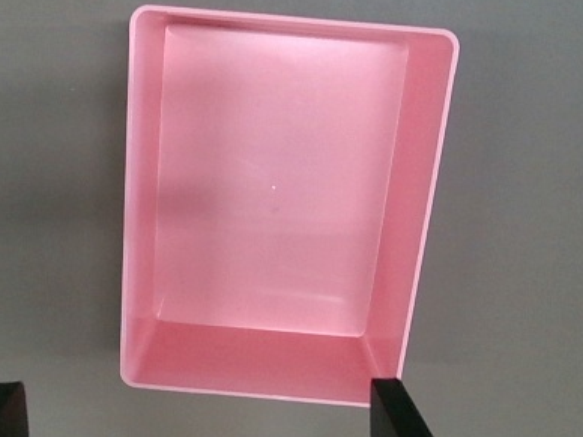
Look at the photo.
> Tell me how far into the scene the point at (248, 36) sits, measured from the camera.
50.5cm
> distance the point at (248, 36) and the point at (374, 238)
22.6cm
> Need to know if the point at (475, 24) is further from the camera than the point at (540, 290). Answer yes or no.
No
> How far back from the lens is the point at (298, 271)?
58.5cm
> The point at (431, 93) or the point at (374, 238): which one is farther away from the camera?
The point at (374, 238)
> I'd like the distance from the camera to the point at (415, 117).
50.0cm
